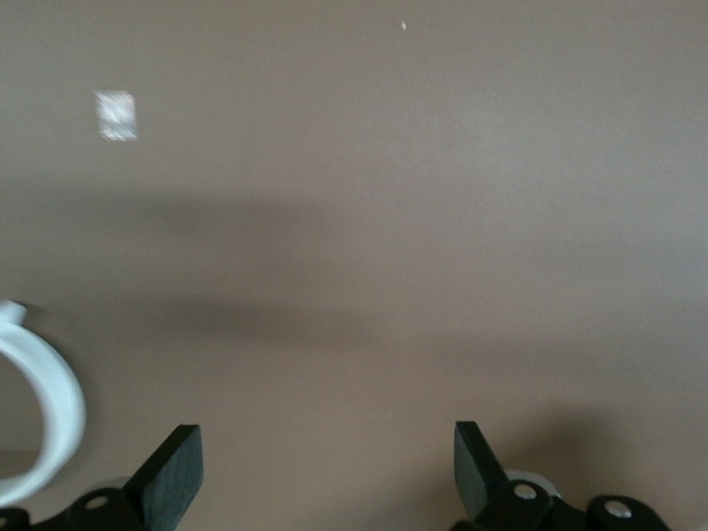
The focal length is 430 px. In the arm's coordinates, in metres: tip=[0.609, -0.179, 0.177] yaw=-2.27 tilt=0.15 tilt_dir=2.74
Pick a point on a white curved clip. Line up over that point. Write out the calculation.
White curved clip: pixel (48, 373)
Spot straight below the gripper: (334, 295)
Offset right in the picture ≈ -0.227 m
Offset up in the picture ≈ -0.051 m
Picture right, in the arm's axes = (cos(yaw), sin(yaw)) = (cos(-2.27), sin(-2.27)) = (-0.644, -0.765)
Picture up, in the arm's axes = (-sin(yaw), cos(yaw)) = (0.765, -0.644)
Move = offset right × picture right + offset up × picture up = -0.227 × (-0.644, -0.765) + (-0.051) × (0.765, -0.644) = (0.107, 0.206) m
Target = tip + move = (0.609, -0.179) + (0.107, 0.206) = (0.716, 0.027) m
Distance to move = √(0.107² + 0.206²) = 0.232 m
Lined up already (within 0.02 m)? 0.232 ≥ 0.02, so no
